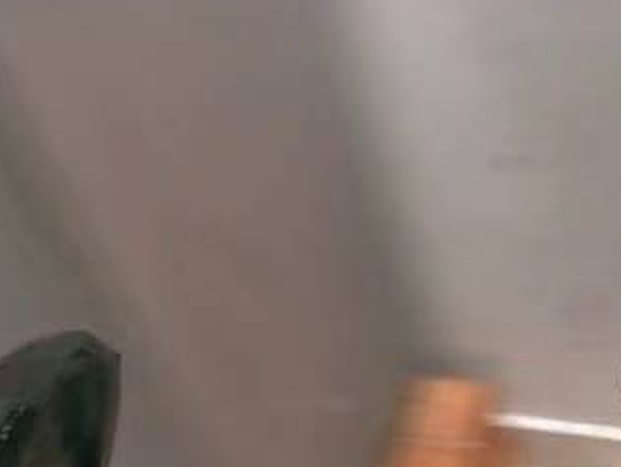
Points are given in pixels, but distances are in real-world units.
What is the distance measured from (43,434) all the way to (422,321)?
0.890 m

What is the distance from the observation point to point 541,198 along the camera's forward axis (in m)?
0.827

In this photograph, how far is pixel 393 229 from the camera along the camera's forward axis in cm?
89.8

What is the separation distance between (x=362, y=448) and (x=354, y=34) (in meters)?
0.439

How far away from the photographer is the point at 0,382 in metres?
0.079

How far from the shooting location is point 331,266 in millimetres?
813

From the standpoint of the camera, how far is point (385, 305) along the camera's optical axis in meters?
0.875

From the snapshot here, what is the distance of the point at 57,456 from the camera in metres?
0.077

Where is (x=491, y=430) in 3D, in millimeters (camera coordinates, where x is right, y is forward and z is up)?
(218, 930, -239)

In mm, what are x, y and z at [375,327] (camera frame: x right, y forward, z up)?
(71, 858, -104)

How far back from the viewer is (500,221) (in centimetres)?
85.8

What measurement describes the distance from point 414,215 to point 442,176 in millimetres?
59

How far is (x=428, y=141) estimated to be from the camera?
858 millimetres

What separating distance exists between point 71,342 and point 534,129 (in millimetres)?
766

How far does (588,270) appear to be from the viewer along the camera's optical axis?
0.834 meters

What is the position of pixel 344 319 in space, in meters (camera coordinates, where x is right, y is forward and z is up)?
(0.035, 0.818, -0.091)
